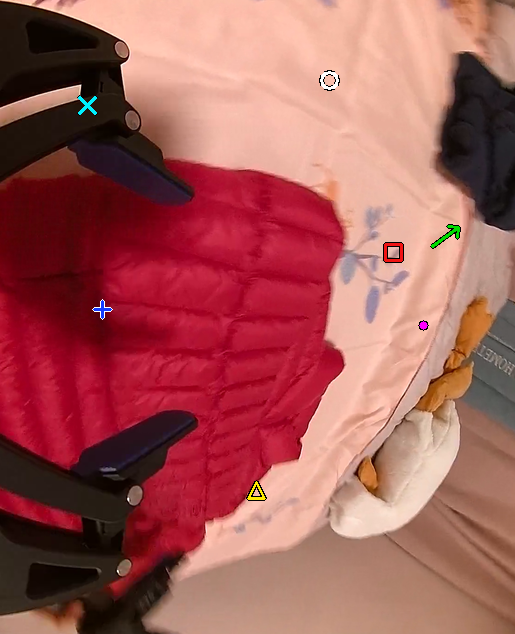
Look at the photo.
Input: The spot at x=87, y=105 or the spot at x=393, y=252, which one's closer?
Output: Closer: the spot at x=87, y=105
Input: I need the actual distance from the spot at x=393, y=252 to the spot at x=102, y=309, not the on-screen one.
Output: Close to 0.361 m.
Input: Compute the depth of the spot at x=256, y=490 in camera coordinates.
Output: 0.454 m from the camera.
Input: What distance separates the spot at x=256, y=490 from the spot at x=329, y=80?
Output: 0.597 m or so.
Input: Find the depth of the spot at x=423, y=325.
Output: Around 0.425 m.
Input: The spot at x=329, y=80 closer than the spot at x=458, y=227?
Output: Yes.
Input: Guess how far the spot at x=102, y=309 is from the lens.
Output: 0.156 m or so.
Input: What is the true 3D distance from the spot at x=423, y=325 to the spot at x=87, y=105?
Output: Around 0.503 m, point to point.
